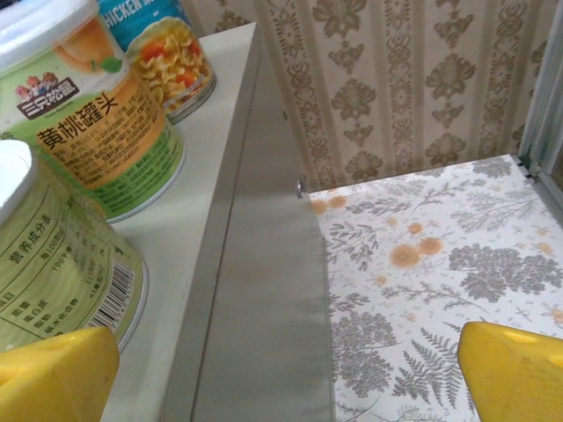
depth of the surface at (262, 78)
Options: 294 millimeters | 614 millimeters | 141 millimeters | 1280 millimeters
294 millimeters
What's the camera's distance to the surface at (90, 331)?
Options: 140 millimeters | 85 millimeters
85 millimeters
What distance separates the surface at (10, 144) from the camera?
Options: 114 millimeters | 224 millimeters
114 millimeters
